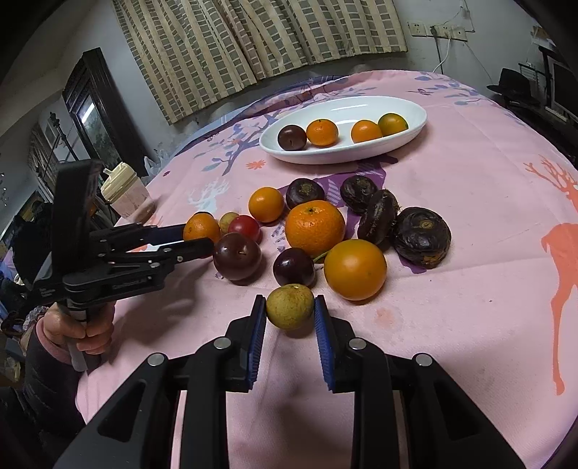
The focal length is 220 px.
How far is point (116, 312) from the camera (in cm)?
21.5
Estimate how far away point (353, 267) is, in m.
0.119
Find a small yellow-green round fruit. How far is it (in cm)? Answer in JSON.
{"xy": [289, 303], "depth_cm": 11.2}
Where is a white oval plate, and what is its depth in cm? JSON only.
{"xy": [344, 111], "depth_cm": 35.6}
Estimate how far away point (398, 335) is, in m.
0.108
